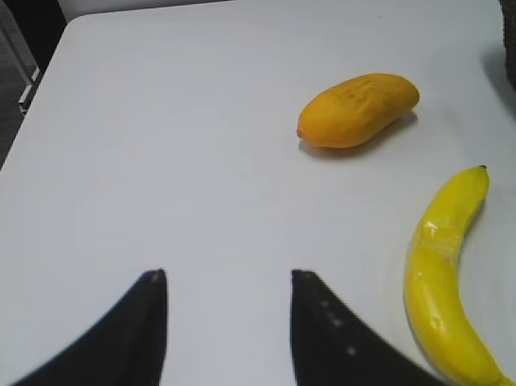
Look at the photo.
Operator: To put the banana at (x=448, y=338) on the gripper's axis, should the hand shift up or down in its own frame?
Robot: Down.
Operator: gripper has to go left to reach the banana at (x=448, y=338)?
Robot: No.
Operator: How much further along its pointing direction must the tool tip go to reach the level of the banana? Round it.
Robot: About 12cm.
